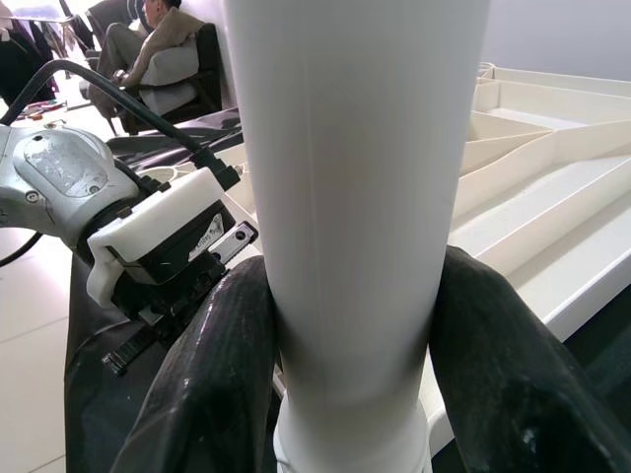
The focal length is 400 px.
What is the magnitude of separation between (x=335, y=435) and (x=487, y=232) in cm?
22.9

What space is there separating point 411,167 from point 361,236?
0.041 ft

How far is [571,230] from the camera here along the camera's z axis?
0.28 metres

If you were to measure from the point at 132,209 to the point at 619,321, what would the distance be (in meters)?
0.26

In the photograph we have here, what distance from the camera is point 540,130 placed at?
37.1 centimetres

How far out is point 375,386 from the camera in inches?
3.08

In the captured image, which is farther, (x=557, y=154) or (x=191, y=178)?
(x=557, y=154)

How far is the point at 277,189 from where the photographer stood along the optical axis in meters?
0.06

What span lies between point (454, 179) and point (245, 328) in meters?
0.04

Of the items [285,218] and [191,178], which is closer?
[285,218]

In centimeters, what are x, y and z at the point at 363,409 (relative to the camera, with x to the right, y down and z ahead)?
(1.0, 3.6, 8.1)

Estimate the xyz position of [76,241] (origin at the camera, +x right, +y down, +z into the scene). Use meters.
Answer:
(-0.123, 0.005, 0.204)

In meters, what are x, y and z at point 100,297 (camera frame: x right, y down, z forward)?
(-0.111, 0.034, 0.204)

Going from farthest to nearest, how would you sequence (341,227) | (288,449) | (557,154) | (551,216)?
(557,154), (551,216), (288,449), (341,227)

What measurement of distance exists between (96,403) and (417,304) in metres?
0.26

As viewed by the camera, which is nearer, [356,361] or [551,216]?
[356,361]

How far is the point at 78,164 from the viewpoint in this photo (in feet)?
0.69

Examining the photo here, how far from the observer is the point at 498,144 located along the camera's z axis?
370mm

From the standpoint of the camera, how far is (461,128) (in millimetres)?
61

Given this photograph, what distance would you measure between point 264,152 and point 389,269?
27 millimetres

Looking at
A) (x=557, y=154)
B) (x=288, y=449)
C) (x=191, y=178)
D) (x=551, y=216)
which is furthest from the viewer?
(x=557, y=154)

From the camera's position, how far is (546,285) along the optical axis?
23.0 centimetres

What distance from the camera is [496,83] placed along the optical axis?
1.634 feet
